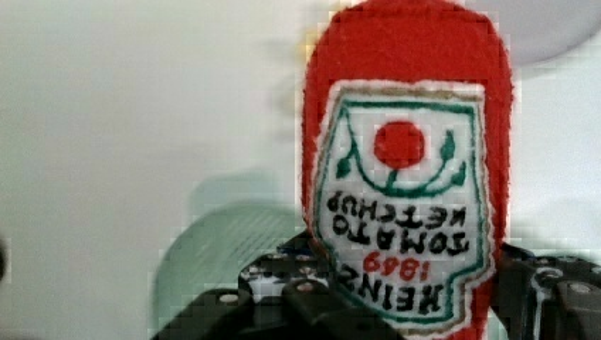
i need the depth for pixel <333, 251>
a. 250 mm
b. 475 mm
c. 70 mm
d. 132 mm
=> d. 132 mm
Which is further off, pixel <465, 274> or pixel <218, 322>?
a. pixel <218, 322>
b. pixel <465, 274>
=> b. pixel <465, 274>
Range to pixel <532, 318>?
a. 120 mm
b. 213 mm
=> a. 120 mm
